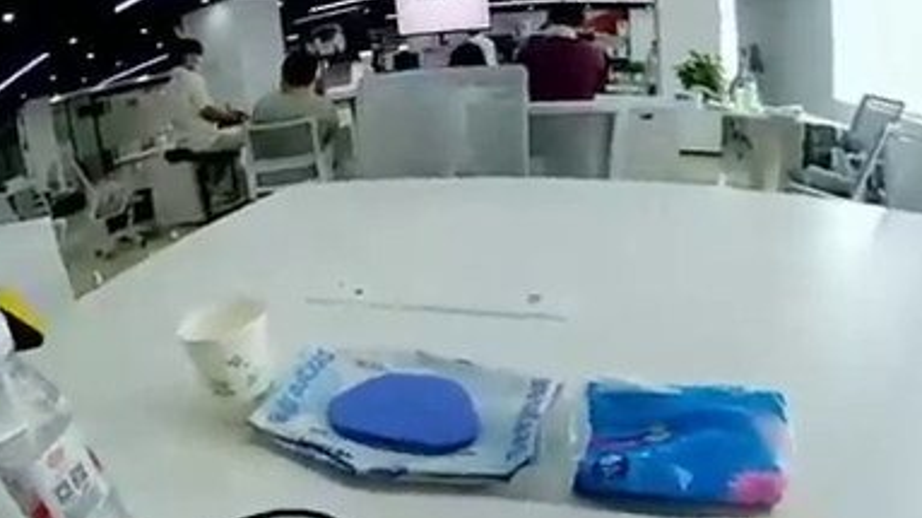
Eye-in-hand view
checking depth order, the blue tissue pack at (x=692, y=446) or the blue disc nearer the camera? the blue tissue pack
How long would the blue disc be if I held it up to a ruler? 11.1cm
